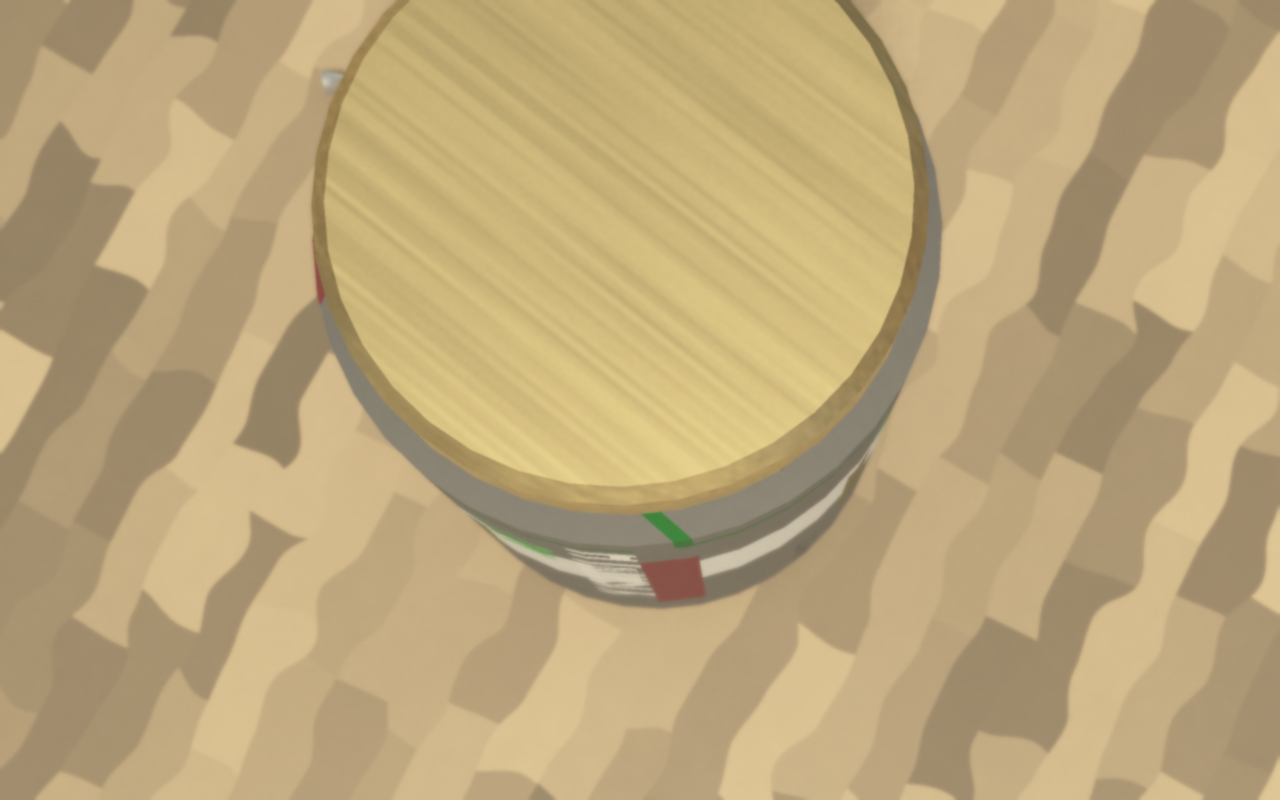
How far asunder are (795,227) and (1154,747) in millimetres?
177

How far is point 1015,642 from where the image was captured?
40.3 cm

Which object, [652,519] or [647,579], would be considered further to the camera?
[647,579]

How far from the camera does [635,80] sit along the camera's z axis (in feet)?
0.877

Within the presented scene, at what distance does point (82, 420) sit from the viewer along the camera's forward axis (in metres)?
0.417

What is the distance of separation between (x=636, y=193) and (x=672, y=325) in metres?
0.017

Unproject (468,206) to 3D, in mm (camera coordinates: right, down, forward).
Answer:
(-21, -24, 266)

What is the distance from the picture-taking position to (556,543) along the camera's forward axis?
0.943 feet

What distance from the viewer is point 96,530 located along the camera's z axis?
1.357 ft

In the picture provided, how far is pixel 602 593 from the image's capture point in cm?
37.6

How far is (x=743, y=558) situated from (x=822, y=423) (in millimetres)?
72

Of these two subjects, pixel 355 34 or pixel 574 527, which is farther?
pixel 355 34

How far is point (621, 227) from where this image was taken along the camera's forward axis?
264mm

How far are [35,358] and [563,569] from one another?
5.40 inches

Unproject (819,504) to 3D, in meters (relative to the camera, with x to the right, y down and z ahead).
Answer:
(0.026, 0.015, 0.317)

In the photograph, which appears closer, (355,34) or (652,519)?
(652,519)

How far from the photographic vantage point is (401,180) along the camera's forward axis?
266 millimetres
